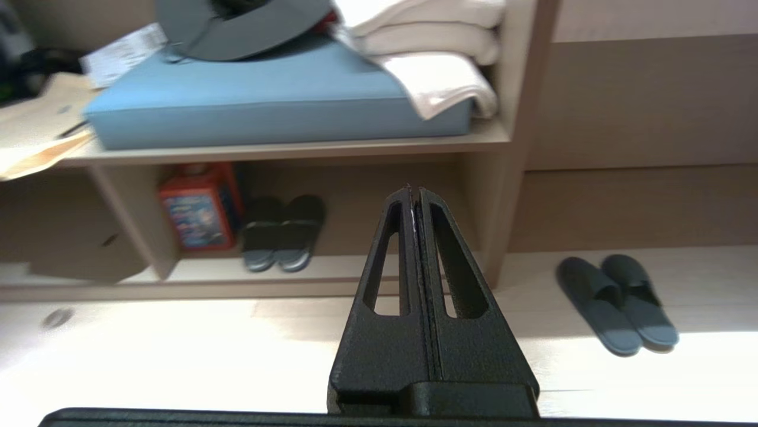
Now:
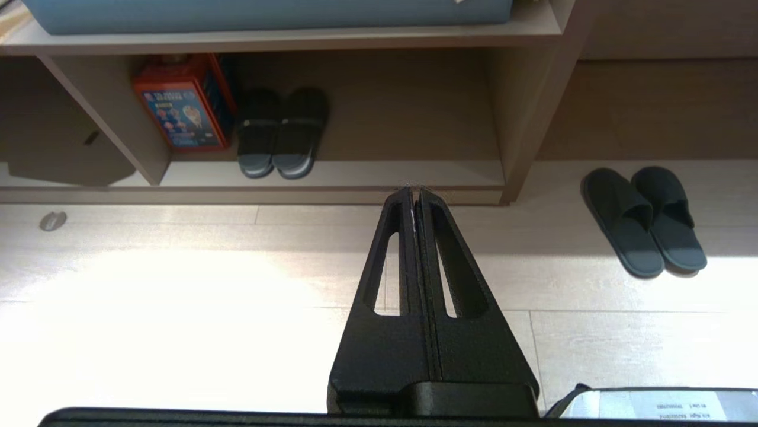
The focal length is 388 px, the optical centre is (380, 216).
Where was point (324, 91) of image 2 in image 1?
[321, 198]
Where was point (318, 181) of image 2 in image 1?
[314, 274]
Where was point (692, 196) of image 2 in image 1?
[656, 279]
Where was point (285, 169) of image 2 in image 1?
[285, 263]
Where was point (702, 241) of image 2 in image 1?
[671, 319]
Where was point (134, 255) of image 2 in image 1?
[133, 347]
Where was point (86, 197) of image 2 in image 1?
[95, 293]
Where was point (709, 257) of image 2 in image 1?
[681, 333]
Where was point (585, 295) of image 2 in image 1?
[570, 374]
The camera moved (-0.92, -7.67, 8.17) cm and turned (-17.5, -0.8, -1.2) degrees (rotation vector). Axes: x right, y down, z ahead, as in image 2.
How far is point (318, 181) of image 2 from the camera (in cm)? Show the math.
Same point in image 1: (314, 274)
Lens distortion: small
With the camera's turn undone = (314, 274) rotated by (17.5, 0.8, 1.2) degrees = (320, 153)
Shift in y = 153 − 181 = -28 px
Pixels from centre = 153 − 216 = -63 px
Depth = (focal length × move down − pixels from centre × move ahead) ÷ shift = (388 × (-7.67) − (-63) × 8.17) ÷ (-28) = (-2975.96 − (-514.71)) ÷ (-28) = -2461.25 ÷ (-28) = 87.9 cm
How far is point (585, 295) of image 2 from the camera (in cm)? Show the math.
Same point in image 1: (570, 374)
Lens distortion: small
With the camera's turn undone = (570, 374) rotated by (17.5, 0.8, 1.2) degrees = (561, 252)
Shift in y = 252 − 295 = -43 px
Pixels from centre = 252 − 216 = 36 px
Depth = (focal length × move down − pixels from centre × move ahead) ÷ shift = (388 × (-7.67) − 36 × 8.17) ÷ (-43) = (-2975.96 − 294.12) ÷ (-43) = -3270.08 ÷ (-43) = 76.0 cm
